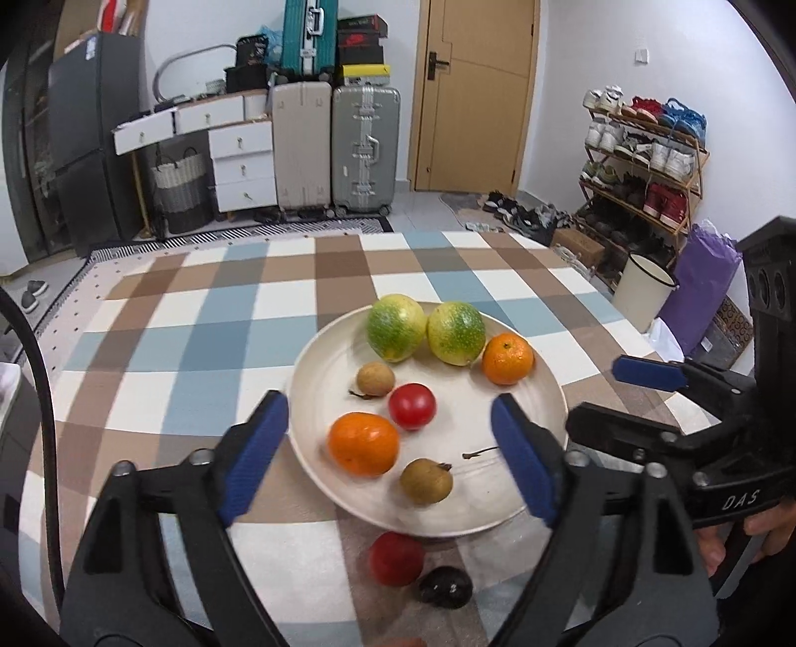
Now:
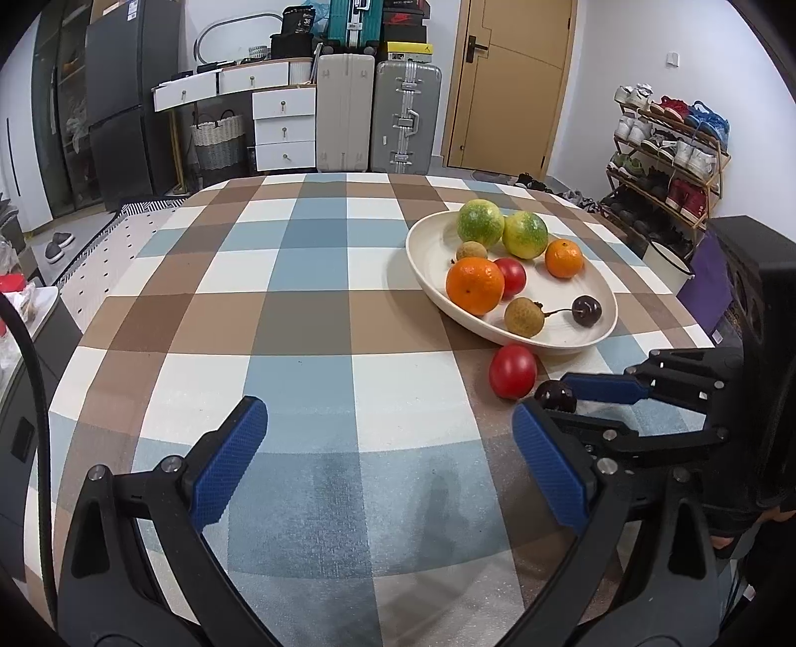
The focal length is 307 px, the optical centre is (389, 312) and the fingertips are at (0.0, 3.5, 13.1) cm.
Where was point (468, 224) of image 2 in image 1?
[374, 334]
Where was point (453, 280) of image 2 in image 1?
[335, 440]
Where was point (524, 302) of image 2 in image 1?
[423, 468]
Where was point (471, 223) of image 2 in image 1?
[377, 332]
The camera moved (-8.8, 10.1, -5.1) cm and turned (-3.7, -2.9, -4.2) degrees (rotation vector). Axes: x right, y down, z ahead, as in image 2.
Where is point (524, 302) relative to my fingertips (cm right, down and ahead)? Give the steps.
Match in image 1: (423, 468)
Lens distortion: too large to triangulate
Depth by eye ≈ 23.8 cm
Right of the camera ≈ 11.2 cm
Down from the camera ≈ -0.9 cm
Offset = (right, down, depth) − fingertips = (11.2, -0.9, 23.8) − (0.0, 3.5, 13.1) = (11.2, -4.4, 10.7) cm
If I closed now, would that point be between the fingertips? no
